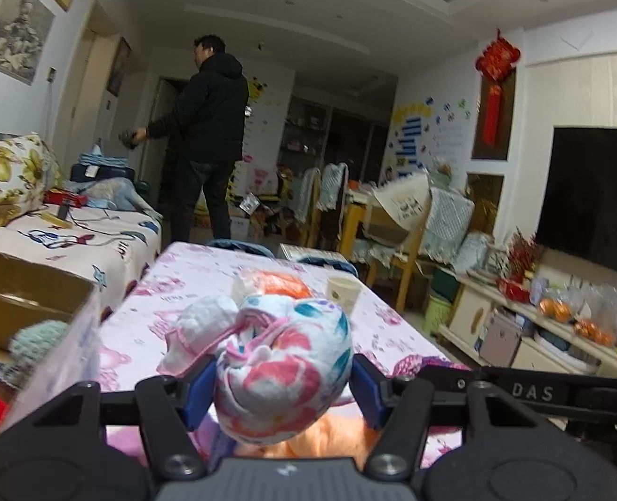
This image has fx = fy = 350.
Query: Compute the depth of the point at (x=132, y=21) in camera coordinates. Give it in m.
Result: Maybe 2.47 m.
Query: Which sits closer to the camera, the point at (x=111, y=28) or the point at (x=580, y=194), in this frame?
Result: The point at (x=580, y=194), it seems.
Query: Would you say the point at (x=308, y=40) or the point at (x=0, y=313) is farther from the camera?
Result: Farther: the point at (x=308, y=40)
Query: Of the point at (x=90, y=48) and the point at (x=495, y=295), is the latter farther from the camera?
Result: No.
